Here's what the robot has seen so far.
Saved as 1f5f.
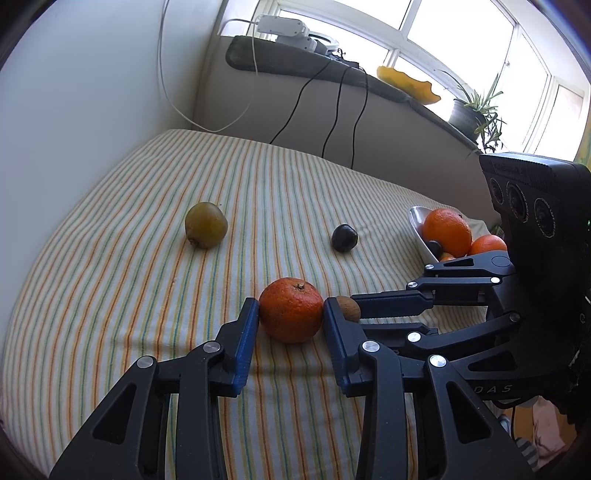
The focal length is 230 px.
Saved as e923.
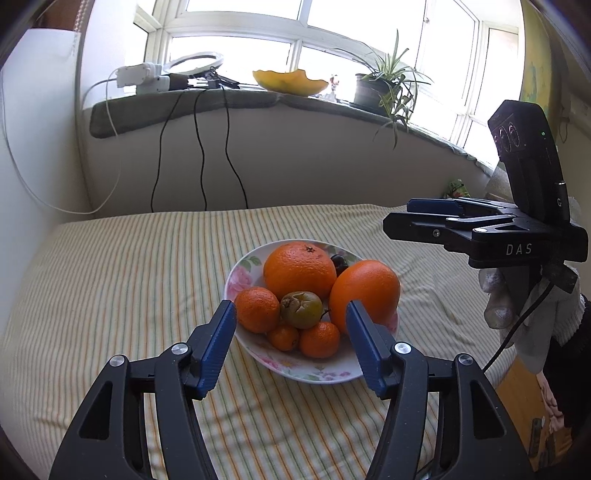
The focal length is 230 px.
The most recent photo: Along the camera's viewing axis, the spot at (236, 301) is 17.1 cm out.
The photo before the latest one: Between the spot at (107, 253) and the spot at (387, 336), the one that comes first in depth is the spot at (387, 336).
